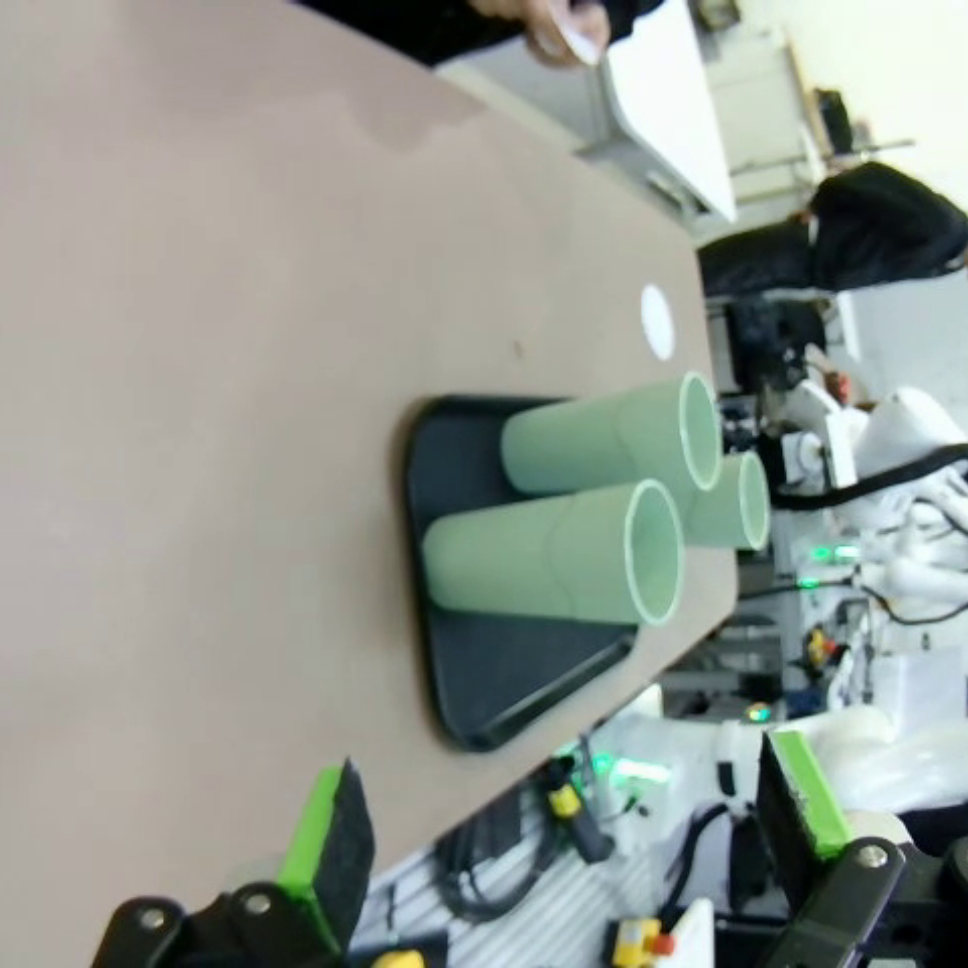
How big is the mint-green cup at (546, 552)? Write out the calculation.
True size ≈ 18.2 cm
Opposite edges: (422, 552), (682, 552)
Apparent size = 682 - 422 = 260 px
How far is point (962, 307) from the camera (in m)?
4.100
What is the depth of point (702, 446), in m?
0.539
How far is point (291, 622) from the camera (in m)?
0.437
